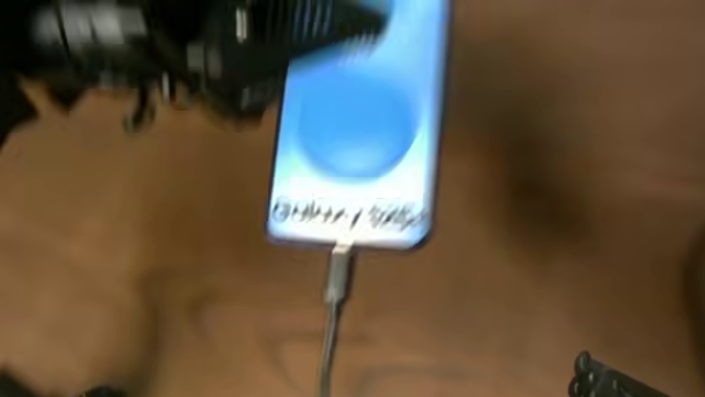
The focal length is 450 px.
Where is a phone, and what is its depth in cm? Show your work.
Position in the image: (360, 112)
Opposite edges: (279, 113), (440, 127)
Size in the image = sqrt((440 - 279)^2 + (127 - 113)^2) = 162 px
Real size ≈ 7.5 cm
Depth = focal length * real size / size in the image = 450 * 7.5 / 162 = 20.8 cm
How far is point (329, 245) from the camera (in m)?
0.21
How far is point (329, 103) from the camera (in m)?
0.21
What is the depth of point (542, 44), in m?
0.46
